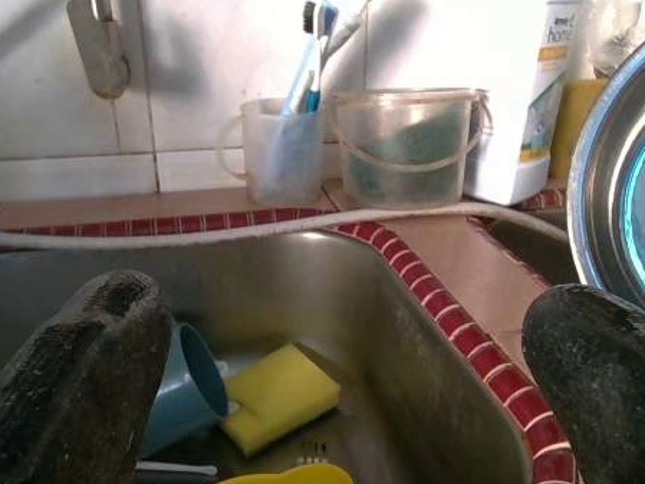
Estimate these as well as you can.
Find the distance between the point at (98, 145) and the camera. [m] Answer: 0.497 meters
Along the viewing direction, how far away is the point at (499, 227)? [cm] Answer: 50.7 centimeters
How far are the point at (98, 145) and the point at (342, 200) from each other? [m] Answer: 0.216 meters
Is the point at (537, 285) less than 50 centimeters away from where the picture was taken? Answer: yes
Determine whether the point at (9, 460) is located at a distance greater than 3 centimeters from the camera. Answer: yes
